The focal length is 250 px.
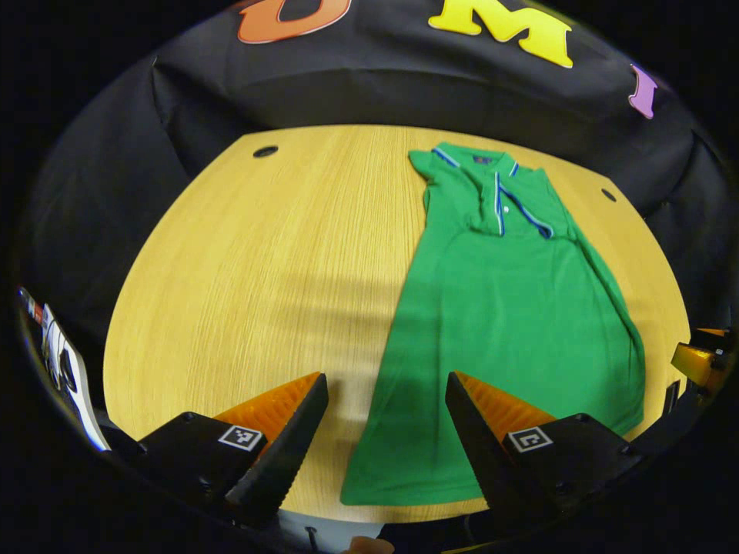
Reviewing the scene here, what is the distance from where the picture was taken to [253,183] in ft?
1.171

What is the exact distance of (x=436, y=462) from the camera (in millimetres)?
146

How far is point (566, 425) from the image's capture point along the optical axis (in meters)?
0.057

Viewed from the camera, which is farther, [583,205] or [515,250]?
[583,205]

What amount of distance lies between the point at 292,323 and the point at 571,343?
29.9 centimetres

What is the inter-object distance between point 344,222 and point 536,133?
1.746 ft

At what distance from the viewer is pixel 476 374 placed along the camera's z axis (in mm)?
191

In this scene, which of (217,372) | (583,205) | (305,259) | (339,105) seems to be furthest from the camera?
(339,105)

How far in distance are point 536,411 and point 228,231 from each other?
1.231ft

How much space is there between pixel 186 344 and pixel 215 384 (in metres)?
0.063

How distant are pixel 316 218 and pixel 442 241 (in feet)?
0.517

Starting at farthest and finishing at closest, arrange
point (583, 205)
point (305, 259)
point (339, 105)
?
point (339, 105)
point (583, 205)
point (305, 259)

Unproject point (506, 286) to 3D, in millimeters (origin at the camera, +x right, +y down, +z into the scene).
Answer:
(149, 12, 239)

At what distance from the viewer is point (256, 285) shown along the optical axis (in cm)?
24.6

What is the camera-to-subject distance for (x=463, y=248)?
0.266 m

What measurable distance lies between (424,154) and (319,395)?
0.415 meters

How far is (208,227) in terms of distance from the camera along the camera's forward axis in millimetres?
298

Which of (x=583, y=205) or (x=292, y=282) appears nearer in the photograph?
(x=292, y=282)

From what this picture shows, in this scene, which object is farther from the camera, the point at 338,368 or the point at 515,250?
the point at 515,250

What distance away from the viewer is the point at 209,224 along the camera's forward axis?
302 mm

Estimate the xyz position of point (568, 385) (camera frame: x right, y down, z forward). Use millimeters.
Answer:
(206, 131, 171)

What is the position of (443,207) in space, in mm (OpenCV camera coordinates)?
(94, -103, 296)

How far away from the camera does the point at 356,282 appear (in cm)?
24.7
